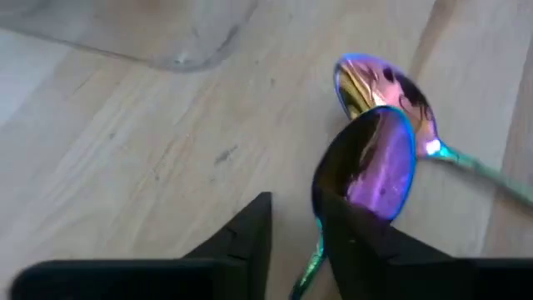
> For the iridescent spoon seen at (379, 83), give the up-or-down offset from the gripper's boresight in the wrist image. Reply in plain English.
In the gripper frame, the vertical correction needed to align with the iridescent spoon seen at (379, 83) is 0.045 m up.
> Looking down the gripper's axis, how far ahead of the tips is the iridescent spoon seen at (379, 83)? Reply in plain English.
The along-axis distance from the fingertips to the iridescent spoon seen at (379, 83) works out to 0.013 m.
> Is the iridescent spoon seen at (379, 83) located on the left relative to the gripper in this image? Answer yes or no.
No.
